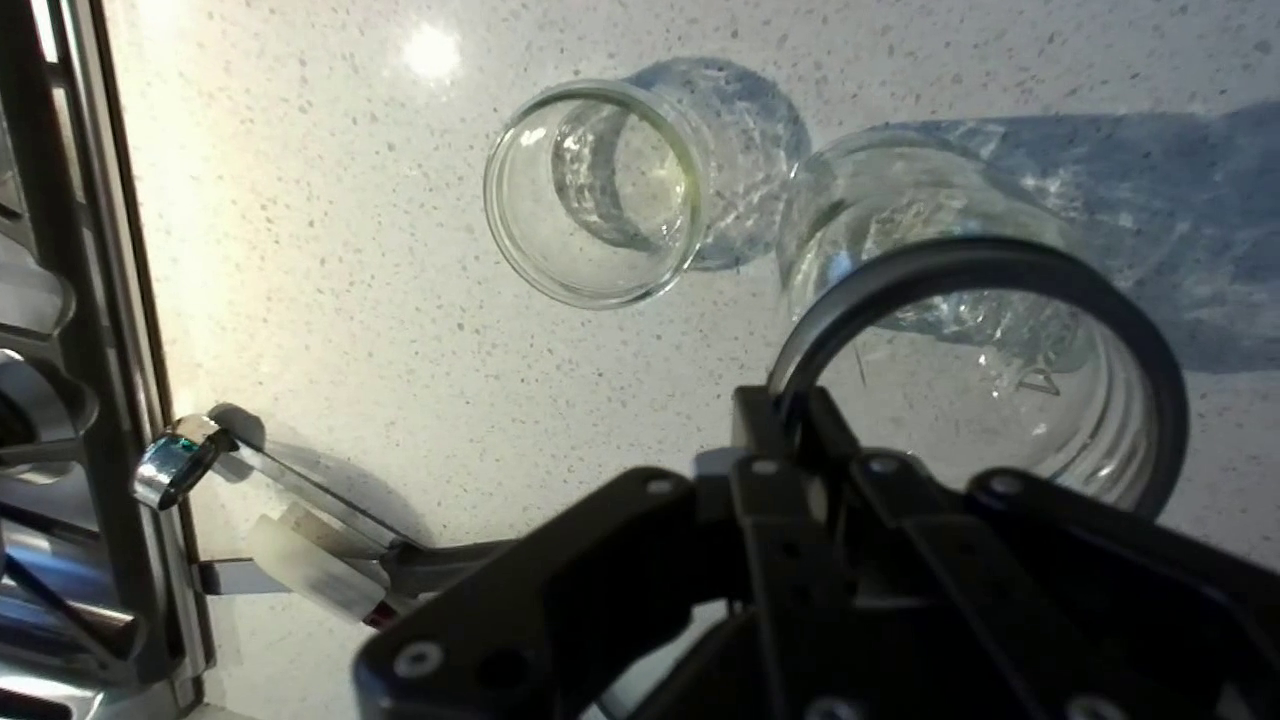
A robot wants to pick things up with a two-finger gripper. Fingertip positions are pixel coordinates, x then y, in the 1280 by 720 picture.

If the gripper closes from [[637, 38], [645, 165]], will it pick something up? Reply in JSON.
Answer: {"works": true}

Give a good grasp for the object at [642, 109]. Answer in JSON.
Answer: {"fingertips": [[503, 98], [560, 149]]}

